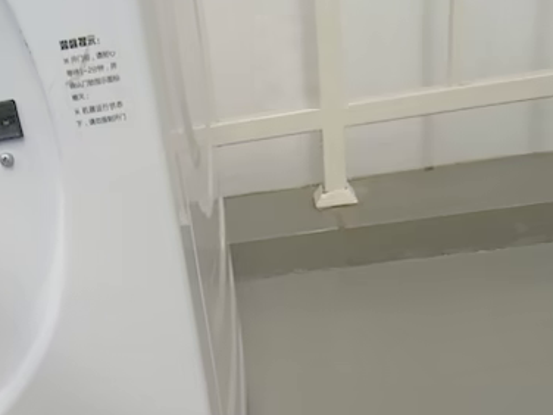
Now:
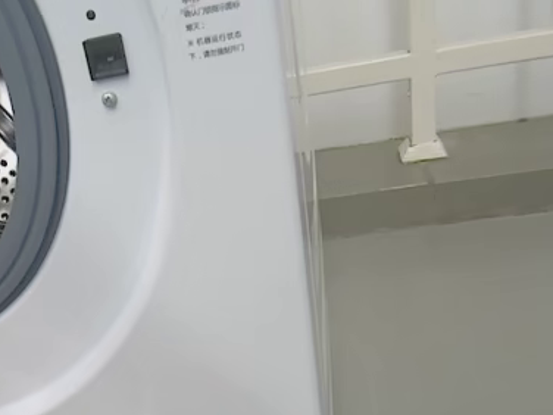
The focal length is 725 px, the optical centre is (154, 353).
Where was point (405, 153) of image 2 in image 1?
[318, 199]
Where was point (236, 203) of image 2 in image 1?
[126, 255]
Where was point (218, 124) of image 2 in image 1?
[106, 183]
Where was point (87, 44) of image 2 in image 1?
out of view
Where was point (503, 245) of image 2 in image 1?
[411, 284]
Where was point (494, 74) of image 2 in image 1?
[402, 124]
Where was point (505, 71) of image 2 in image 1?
[412, 122]
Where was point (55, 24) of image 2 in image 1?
out of view
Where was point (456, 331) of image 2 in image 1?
[365, 367]
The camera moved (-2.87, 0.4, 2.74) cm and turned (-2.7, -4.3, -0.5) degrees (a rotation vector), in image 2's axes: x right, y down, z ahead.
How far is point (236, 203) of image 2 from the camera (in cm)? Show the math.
Match in image 1: (126, 255)
Lens distortion: small
Without the rotation = (126, 255) rotated by (2.7, 4.3, 0.5) degrees = (181, 220)
Parallax in x = 181 - 236 = -55 px
Pixels from centre = 181 - 154 = 27 px
Depth = (focal length × move right - pixels from centre × move ahead) / parallax = (725 × (-2.87) - 27 × 2.74) / (-55) = (-2080.75 - 73.98) / (-55) = -2154.73 / (-55) = 39.2 cm
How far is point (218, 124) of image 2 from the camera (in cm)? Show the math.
Match in image 1: (106, 183)
Lens distortion: small
Without the rotation = (106, 183) rotated by (2.7, 4.3, 0.5) degrees = (162, 147)
Parallax in x = 162 - 218 = -56 px
Pixels from centre = 162 - 154 = 8 px
Depth = (focal length × move right - pixels from centre × move ahead) / parallax = (725 × (-2.87) - 8 × 2.74) / (-56) = (-2080.75 - 21.92) / (-56) = -2102.67 / (-56) = 37.5 cm
